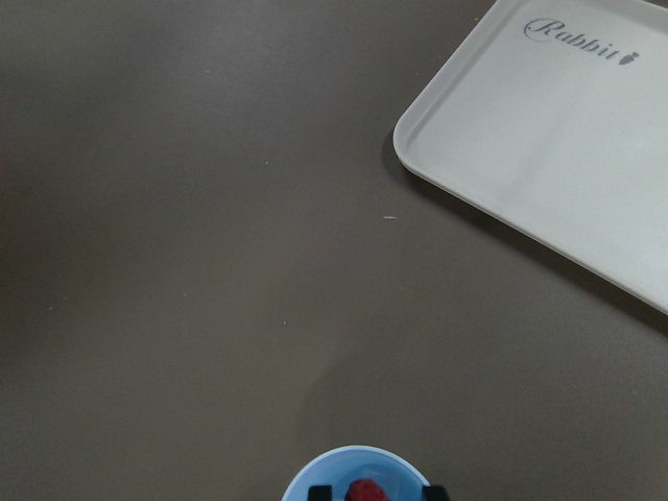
Question: Pixel x=36, y=259 — depth in cm? Just the number.
Answer: 38.7

Question: Does pixel x=190, y=67 fall at a range of less than 30 cm from the camera?
Answer: No.

Question: What's the as-the-crow-flies distance from pixel x=36, y=259 to pixel x=190, y=67 in cm? Just the number.
Answer: 21.3

Question: Range to pixel x=554, y=484 in cm? Just the number.
Answer: 27.2

Question: depth from camera for pixel x=52, y=408
(in cm) Just the number.
Answer: 33.7

Question: what's the real distance pixel x=330, y=154 to pixel x=554, y=484
(in cm) Just the number.
Answer: 26.7

Question: So how far is pixel x=299, y=280 from pixel x=590, y=147 in cm? Just the number.
Answer: 22.9

